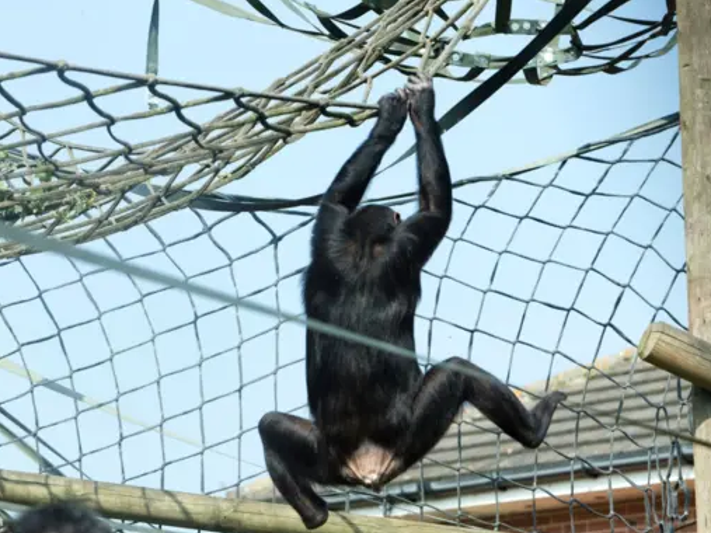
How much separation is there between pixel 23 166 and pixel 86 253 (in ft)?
15.6

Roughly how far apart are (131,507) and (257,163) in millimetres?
1322

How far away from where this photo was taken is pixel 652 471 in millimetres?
14487

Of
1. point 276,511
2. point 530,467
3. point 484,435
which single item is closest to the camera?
point 276,511

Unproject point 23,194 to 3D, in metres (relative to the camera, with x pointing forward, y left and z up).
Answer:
(8.21, 1.03, 0.22)

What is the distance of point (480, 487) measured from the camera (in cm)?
1560

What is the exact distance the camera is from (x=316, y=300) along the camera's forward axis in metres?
9.47

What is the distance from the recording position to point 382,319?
9.19 metres

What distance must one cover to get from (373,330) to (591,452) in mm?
6683

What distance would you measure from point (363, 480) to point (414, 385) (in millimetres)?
380

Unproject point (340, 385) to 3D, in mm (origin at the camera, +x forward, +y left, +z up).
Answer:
(9218, 54, -412)

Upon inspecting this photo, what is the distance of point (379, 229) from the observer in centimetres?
941

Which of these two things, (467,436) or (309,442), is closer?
(309,442)

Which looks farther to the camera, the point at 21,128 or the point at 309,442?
the point at 309,442

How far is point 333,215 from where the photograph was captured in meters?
9.66

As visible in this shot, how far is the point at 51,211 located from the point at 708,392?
87.6 inches

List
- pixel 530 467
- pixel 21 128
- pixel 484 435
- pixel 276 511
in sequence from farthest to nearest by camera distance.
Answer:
pixel 484 435 → pixel 530 467 → pixel 276 511 → pixel 21 128

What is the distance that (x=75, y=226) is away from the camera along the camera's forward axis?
8.78 meters

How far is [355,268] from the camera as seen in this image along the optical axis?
9.38 meters

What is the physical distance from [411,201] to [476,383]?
1.80 meters

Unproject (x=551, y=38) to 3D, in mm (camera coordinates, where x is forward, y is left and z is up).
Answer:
(9472, -700, 813)

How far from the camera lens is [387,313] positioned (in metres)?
9.21

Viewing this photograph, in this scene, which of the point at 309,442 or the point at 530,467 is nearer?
the point at 309,442
